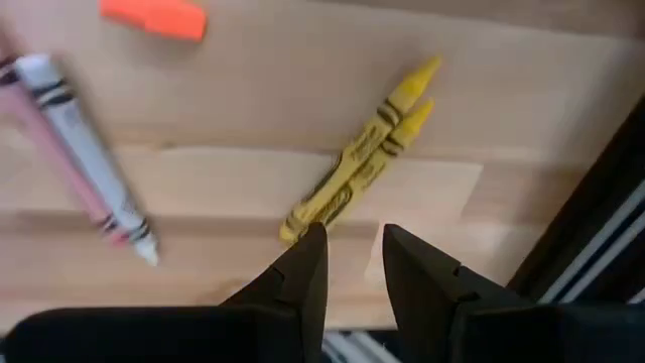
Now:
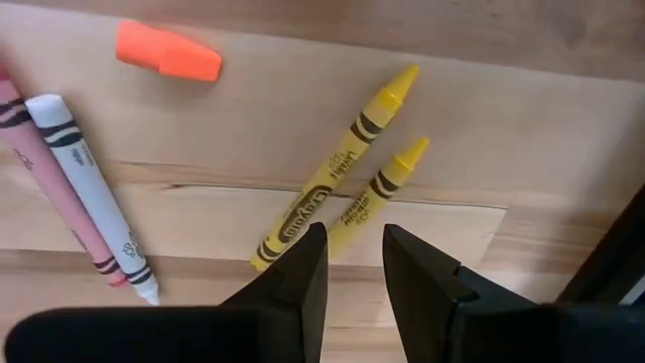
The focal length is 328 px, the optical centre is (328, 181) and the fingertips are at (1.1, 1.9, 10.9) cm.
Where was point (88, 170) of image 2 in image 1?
[82, 130]
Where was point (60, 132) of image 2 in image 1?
[51, 92]
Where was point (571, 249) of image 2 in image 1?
[544, 202]
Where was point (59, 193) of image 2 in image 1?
[55, 153]
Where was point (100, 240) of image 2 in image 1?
[98, 198]
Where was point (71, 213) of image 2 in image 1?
[68, 172]
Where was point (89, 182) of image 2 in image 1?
[82, 142]
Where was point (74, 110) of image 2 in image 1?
[64, 69]
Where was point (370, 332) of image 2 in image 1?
[359, 283]
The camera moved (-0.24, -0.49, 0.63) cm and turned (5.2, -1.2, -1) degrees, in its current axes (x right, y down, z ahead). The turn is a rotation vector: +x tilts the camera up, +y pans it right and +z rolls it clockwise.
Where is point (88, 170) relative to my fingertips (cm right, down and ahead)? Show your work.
Same point in image 1: (82, 130)
Lens distortion: small, but the point shifts too little to triangulate reliably
Depth by eye ≈ 10.2 cm
Right of the camera = (x - centre x) × depth / focal length = (88 - 328) × 10.2 / 328 = -7.5 cm
Down from the camera = (y - centre y) × depth / focal length = (170 - 181) × 10.2 / 328 = -0.3 cm
Offset = (right, down, depth) - fingertips = (-7.5, -0.3, 10.2) - (1.1, 1.9, 10.9) = (-8.6, -2.2, -0.7) cm
Between the fingers? no
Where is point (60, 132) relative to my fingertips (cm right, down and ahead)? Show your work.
Same point in image 1: (51, 92)
Lens distortion: small
Corrected for the turn = (51, 92) rotated by (-5.2, 1.2, 1) degrees = (69, 120)
Parallax in y = 120 - 132 = -12 px
Pixels from centre = 120 - 181 = -61 px
Depth = (focal length × move down - pixels from centre × move ahead) / parallax = (328 × (-0.49) - (-61) × 0.63) / (-12) = (-160.72 - (-38.43)) / (-12) = -122.29 / (-12) = 10.2 cm
Right of the camera ≈ -8.5 cm
Down from the camera ≈ -1.5 cm
Offset = (right, down, depth) - fingertips = (-8.5, -1.5, 10.2) - (1.1, 1.9, 10.9) = (-9.6, -3.4, -0.7) cm
Between the fingers? no
